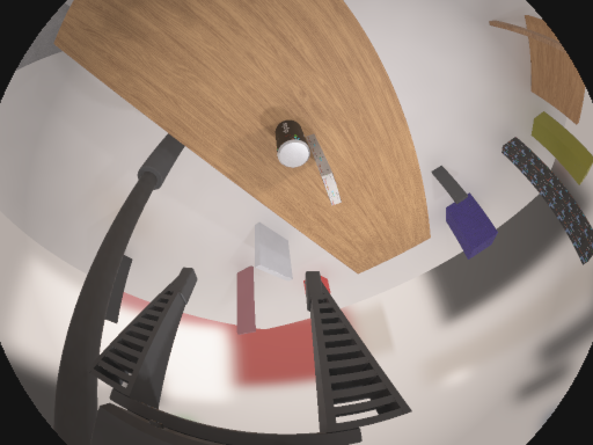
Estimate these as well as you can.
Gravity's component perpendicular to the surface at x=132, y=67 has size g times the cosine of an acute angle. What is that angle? 0°
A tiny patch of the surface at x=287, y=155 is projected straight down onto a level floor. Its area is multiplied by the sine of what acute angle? 89°
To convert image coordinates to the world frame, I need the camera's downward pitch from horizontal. 40°
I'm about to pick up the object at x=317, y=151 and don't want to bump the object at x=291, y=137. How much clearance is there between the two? 14 millimeters
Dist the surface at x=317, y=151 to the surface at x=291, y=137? 77 millimeters
